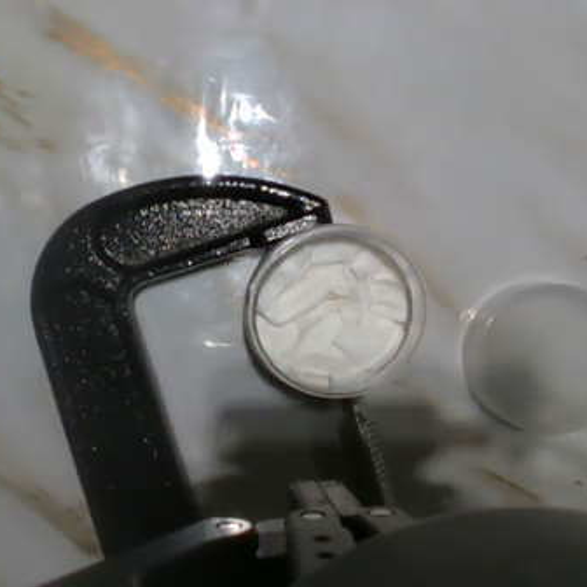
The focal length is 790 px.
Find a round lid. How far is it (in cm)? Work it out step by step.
Pixel: (545, 346)
Edge pixels: (546, 283), (546, 432)
Size in pixels = 432 - 283 = 149 px
Real size: about 6.6 cm
Depth = focal length * real size / size in pixels = 790 * 6.6 / 149 = 35.0 cm
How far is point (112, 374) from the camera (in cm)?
35.1
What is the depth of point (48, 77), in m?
0.355
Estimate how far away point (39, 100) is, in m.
0.356
